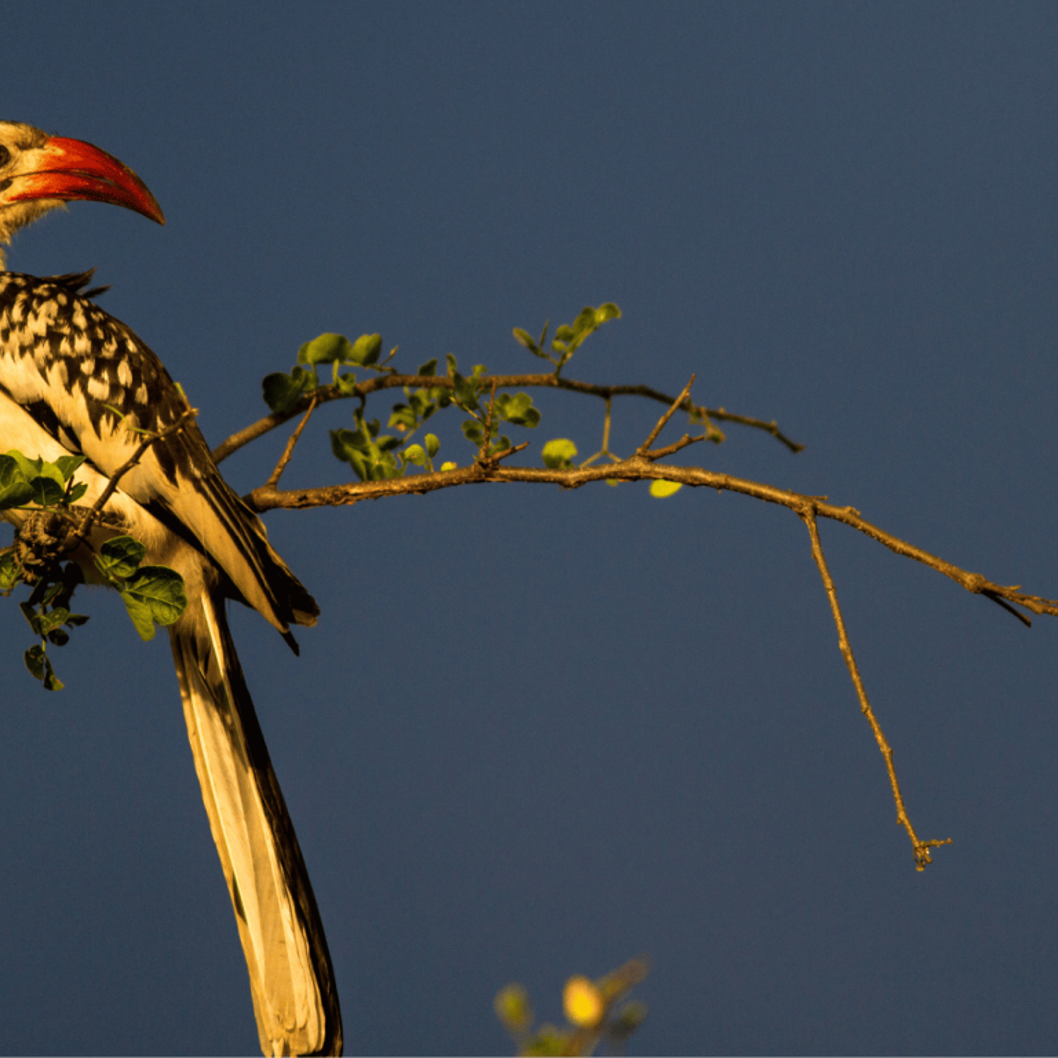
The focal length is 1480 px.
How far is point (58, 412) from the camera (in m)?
0.77
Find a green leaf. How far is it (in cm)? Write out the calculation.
Location: (154, 598)
Edge pixels: (139, 637), (167, 566)
Span in pixels = √((167 - 139)² + (637 - 566)²) = 76 px
True span ≈ 3.1 cm
Distance = focal length · true span / span in pixels = 1480 · 3.1 / 76 = 60.4 cm
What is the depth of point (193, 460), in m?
0.76
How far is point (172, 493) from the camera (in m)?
0.76
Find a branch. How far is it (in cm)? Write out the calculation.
Location: (635, 473)
Edge pixels: (255, 489), (1054, 599)
Span in pixels = √((1054 - 255)² + (599 - 489)²) = 807 px
True span ≈ 36.6 cm
Distance = focal length · true span / span in pixels = 1480 · 36.6 / 807 = 67.1 cm
